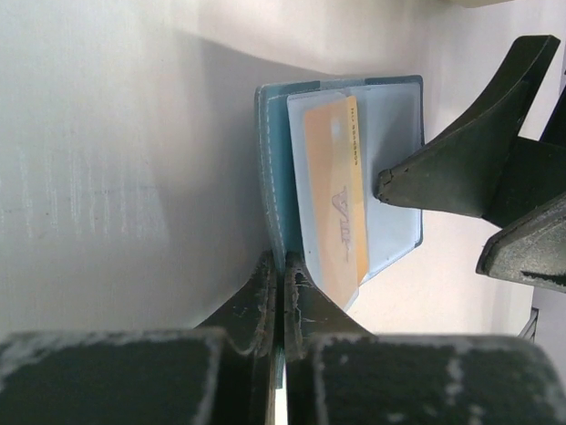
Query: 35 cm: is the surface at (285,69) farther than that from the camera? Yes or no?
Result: No.
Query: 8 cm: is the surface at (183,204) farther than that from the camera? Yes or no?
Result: Yes.
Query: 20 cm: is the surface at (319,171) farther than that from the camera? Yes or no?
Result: No.
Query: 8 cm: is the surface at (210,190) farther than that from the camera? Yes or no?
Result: Yes.
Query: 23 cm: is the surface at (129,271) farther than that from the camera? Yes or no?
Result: No.
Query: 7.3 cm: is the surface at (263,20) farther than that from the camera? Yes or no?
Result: Yes.
